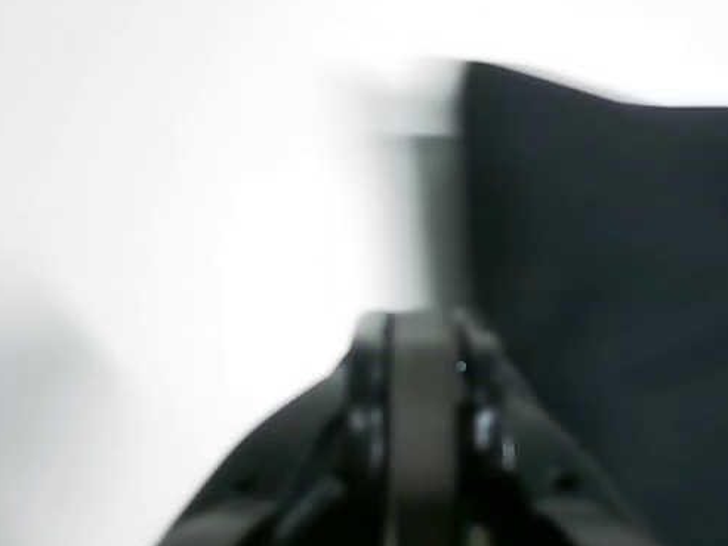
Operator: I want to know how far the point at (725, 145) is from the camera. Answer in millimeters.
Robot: Seen from the camera, the point at (725, 145) lies at a depth of 218 mm.
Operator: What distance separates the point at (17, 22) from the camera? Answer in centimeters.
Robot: In camera coordinates, the point at (17, 22) has a depth of 19.9 cm.
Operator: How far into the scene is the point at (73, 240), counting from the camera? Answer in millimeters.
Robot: Seen from the camera, the point at (73, 240) lies at a depth of 185 mm.
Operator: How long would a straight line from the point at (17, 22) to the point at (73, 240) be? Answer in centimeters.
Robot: The straight-line distance between the point at (17, 22) and the point at (73, 240) is 5.5 cm.
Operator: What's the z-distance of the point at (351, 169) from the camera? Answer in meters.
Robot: The depth of the point at (351, 169) is 0.200 m.
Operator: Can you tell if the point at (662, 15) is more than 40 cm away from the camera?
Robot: no
